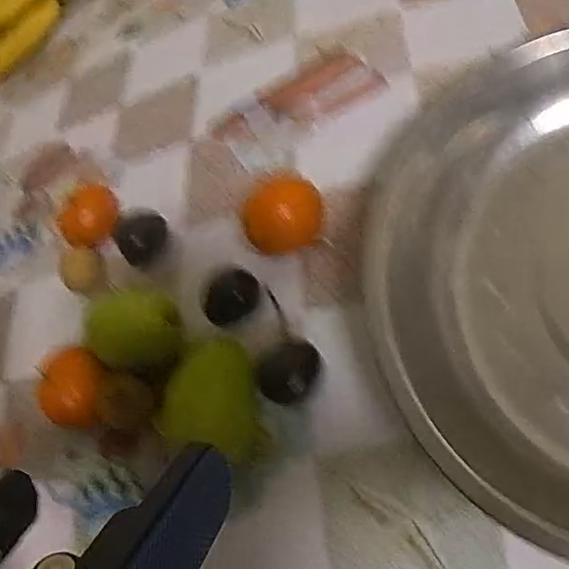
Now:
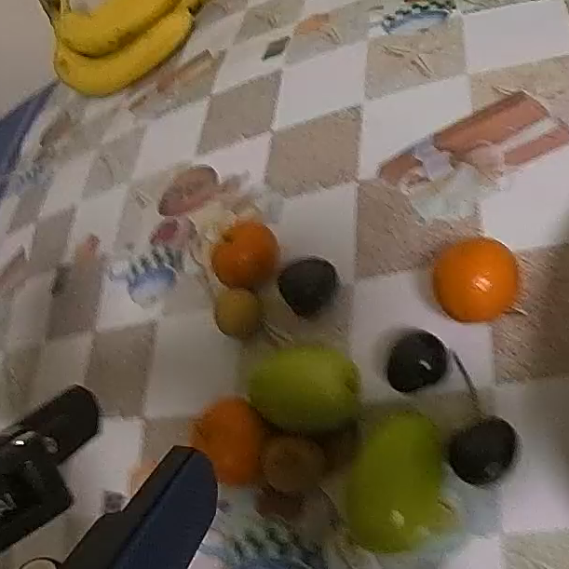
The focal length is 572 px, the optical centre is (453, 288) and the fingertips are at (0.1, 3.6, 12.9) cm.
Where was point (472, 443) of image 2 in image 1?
[276, 364]
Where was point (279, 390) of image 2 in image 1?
[103, 331]
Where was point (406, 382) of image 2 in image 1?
[222, 315]
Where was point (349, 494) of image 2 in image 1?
[165, 418]
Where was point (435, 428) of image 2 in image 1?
[246, 355]
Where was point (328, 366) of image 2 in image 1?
[147, 305]
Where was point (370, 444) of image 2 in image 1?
[180, 372]
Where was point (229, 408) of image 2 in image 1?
[72, 357]
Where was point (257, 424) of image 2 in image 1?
[95, 368]
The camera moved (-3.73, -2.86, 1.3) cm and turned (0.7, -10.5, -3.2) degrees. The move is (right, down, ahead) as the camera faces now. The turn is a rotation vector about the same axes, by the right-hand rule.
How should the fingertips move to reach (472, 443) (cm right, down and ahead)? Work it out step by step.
Match in image 1: (276, 364)
Lens distortion: too large to triangulate
Estimated depth ≈ 20.6 cm
Right of the camera = (x − centre x) × depth / focal length = (472 − 453) × 20.6 / 572 = 0.7 cm
Down from the camera = (y − centre y) × depth / focal length = (443 − 288) × 20.6 / 572 = 5.6 cm
From the fingertips = (right, down, depth) − fingertips = (0.7, 5.6, 20.6) − (0.1, 3.6, 12.9) = (0.6, 2.0, 7.7) cm
Between the fingers? no
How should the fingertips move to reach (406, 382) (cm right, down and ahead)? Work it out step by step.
Match in image 1: (222, 315)
Lens distortion: too large to triangulate
Estimated depth ≈ 23.0 cm
Right of the camera = (x − centre x) × depth / focal length = (406 − 453) × 23.0 / 572 = -1.9 cm
Down from the camera = (y − centre y) × depth / focal length = (382 − 288) × 23.0 / 572 = 3.8 cm
From the fingertips = (right, down, depth) − fingertips = (-1.9, 3.8, 23.0) − (0.1, 3.6, 12.9) = (-2.0, 0.2, 10.1) cm
Between the fingers? no
